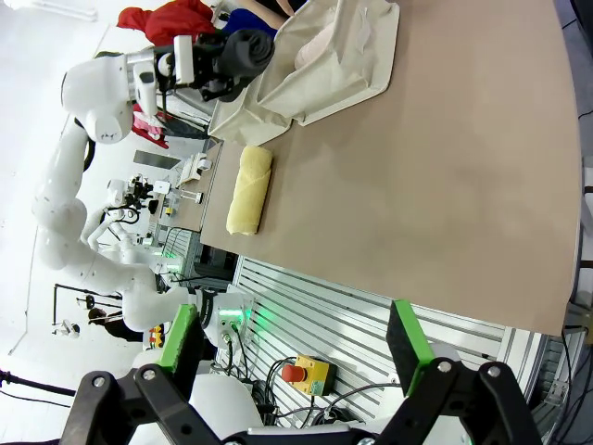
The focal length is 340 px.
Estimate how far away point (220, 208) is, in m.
1.103
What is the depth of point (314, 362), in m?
0.667
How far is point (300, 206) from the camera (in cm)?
66.5
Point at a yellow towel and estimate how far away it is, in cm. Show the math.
Position in the image: (244, 217)
Endpoints: (240, 233), (259, 147)
Apparent size = √((259 - 240)² + (233 - 147)²) = 88 px
True size ≈ 21.2 cm
Distance = focal length · true size / apparent size = 340 · 21.2 / 88 = 81.9 cm
